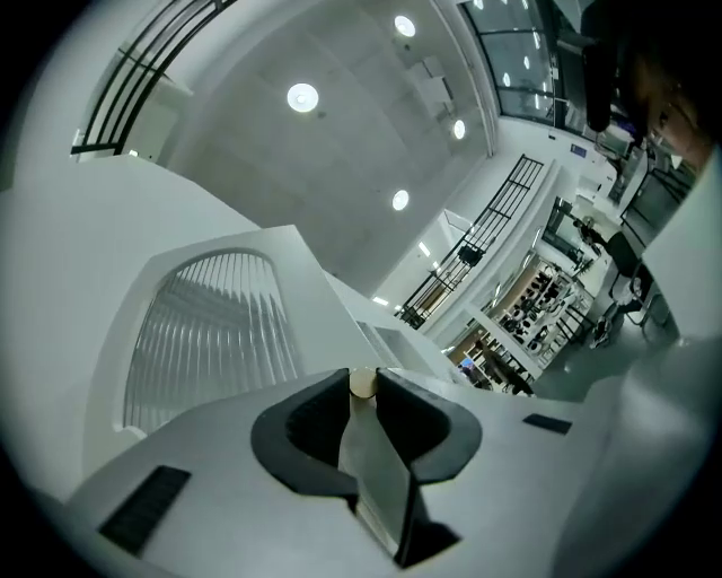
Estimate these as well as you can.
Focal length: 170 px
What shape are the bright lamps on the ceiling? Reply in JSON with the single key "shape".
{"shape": "round"}

Work out how far the small round knob at x=361, y=385 is from the surface at x=333, y=137. (in m)
5.45

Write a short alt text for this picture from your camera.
Fisheye view past dark gripper jaws into a white, high-ceilinged workspace with railings and cluttered shelves.

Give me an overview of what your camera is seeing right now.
The view is a wide fisheye image of a bright, mostly white indoor space with a high ceiling and upper-level railings. Dark gripper jaws are in the foreground, near a white structure with a ribbed, translucent panel. Off to the right are cluttered shelves, chairs and part of a person's face near the edge.

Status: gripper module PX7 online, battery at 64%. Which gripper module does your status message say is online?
The status message says gripper module PX7 is online.

